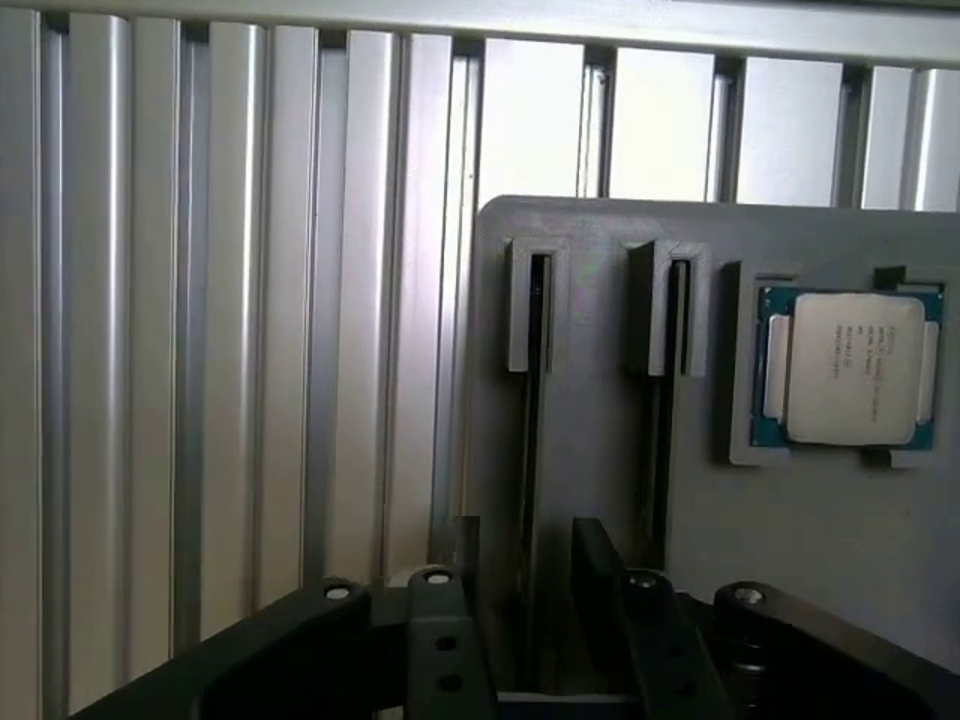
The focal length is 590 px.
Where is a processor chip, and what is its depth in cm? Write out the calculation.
Location: (848, 359)
Endpoints: (757, 365), (933, 372)
Size in the image = sqrt((933 - 757)**2 + (372 - 365)**2) = 176 px
Real size ~ 5.1 cm
Distance from the camera = focal length * real size / size in the image = 590 * 5.1 / 176 = 17.1 cm
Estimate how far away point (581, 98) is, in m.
0.177
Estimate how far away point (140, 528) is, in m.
0.180
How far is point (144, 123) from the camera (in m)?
0.173
